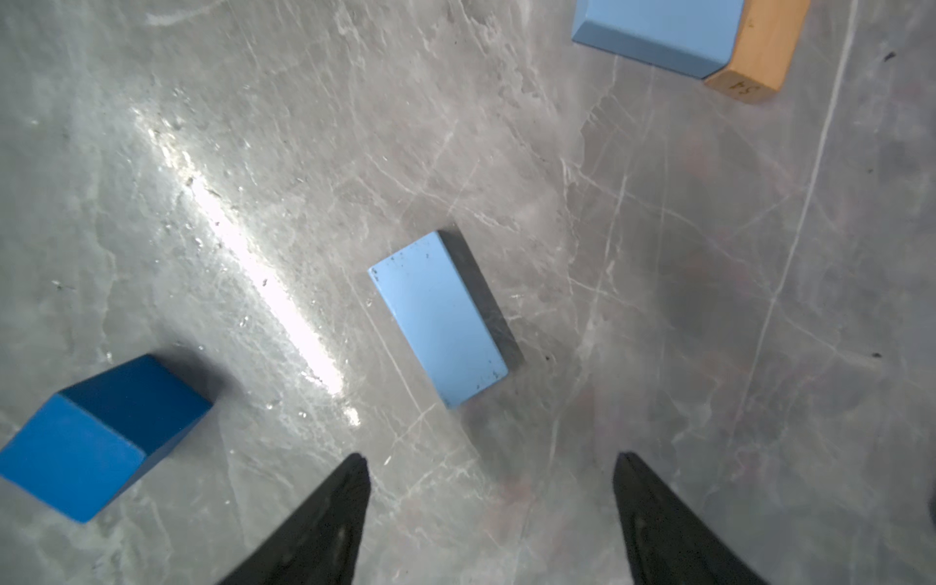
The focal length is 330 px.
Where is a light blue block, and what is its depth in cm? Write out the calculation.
Position in the image: (677, 35)
Edge pixels: (573, 39), (734, 39)
Size in pixels = 734 − 573 = 161 px
Real size ≈ 6.1 cm
Depth = focal length × real size / size in pixels = 330 × 6.1 / 161 = 12.5 cm
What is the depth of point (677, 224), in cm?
14.9
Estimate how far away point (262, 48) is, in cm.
11.7
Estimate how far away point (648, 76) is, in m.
0.137
